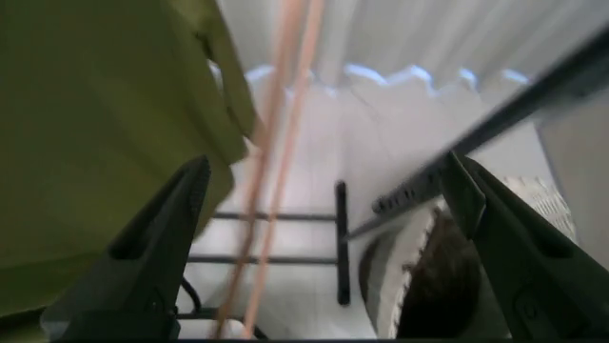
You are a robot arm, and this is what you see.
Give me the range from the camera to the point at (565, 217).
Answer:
66.5 cm
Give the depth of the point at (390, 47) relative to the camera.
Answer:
106.7 cm
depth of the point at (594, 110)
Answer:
105.1 cm
